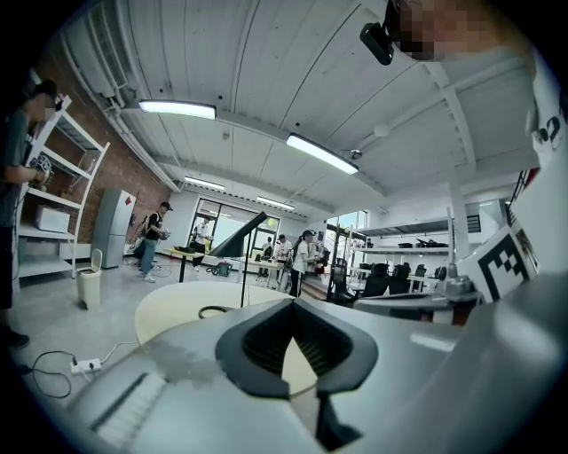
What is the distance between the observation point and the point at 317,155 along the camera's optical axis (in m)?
1.60

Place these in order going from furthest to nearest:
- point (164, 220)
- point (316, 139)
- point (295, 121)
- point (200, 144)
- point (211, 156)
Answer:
point (164, 220) → point (211, 156) → point (200, 144) → point (316, 139) → point (295, 121)

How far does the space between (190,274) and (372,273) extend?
145.71 inches

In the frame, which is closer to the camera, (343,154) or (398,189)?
(343,154)

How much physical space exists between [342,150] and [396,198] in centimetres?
158.0

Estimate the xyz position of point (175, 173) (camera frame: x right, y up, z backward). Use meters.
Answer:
(-3.344, 1.687, -3.186)

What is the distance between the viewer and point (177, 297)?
52.8cm

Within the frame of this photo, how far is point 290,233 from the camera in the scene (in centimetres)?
496.1

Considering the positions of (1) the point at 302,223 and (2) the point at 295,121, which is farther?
(1) the point at 302,223

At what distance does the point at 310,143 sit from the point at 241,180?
7.216ft

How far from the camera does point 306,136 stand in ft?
5.48

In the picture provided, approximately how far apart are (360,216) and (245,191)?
5314 millimetres

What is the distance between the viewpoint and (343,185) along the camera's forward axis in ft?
8.93

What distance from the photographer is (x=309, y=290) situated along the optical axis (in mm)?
3280

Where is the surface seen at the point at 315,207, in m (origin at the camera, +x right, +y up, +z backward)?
(0.852, 0.618, -3.816)

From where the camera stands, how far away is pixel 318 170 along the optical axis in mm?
2435

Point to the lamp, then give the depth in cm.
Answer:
[237, 238], 51.6 cm

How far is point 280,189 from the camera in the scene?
348.2cm
